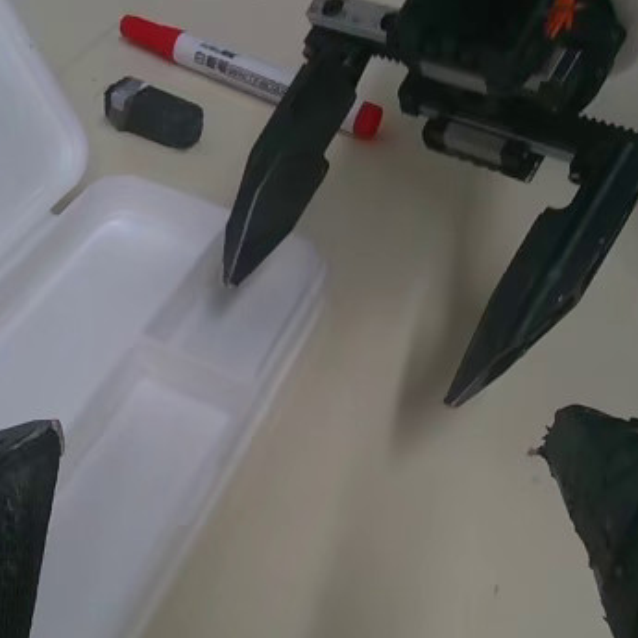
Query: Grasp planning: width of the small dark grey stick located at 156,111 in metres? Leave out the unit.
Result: 0.019
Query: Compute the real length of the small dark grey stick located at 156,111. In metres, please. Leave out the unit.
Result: 0.041
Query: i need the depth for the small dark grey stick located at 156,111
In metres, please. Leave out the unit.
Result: 0.282
